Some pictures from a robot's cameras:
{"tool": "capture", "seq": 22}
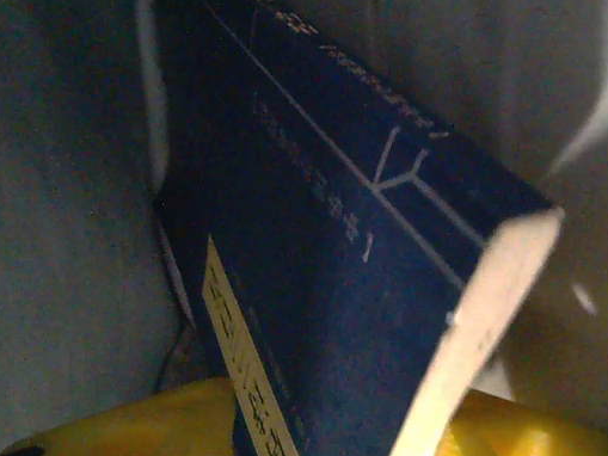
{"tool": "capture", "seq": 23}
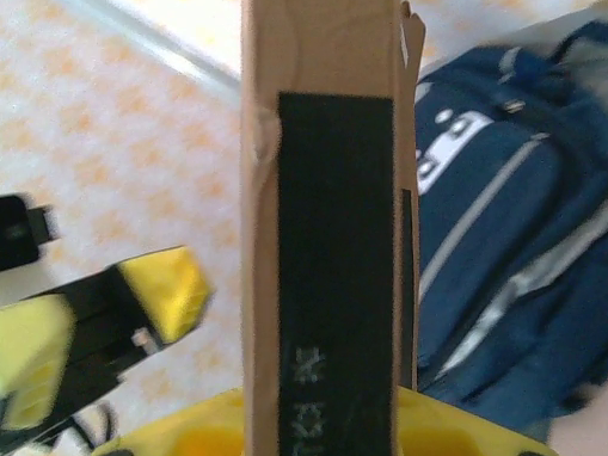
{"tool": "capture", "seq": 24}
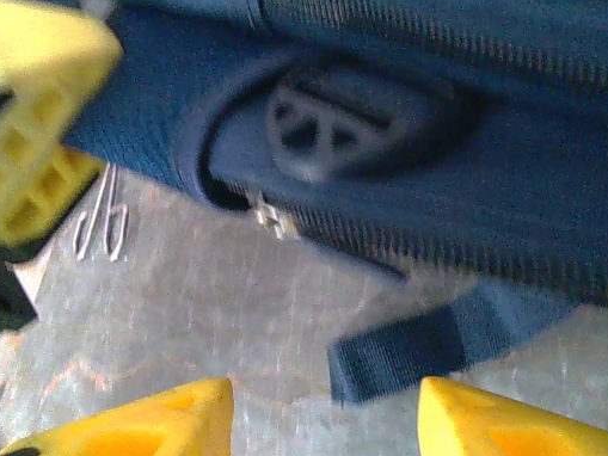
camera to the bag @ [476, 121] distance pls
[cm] That's 9.6 cm.
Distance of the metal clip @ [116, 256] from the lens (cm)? I'd say 39.1 cm.
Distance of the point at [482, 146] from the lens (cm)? The camera is 9.3 cm from the point at [482, 146].
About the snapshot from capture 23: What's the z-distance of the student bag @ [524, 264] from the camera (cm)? About 34.4 cm from the camera.
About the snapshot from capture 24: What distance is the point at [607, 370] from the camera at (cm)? It's about 14.2 cm away.
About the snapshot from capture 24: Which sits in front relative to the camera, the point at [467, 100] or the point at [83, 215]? It looks like the point at [467, 100] is nearer.
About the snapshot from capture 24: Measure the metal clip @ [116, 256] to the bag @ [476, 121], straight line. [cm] That's roughly 35.4 cm.
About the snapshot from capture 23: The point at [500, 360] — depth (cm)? It's about 33.0 cm away.
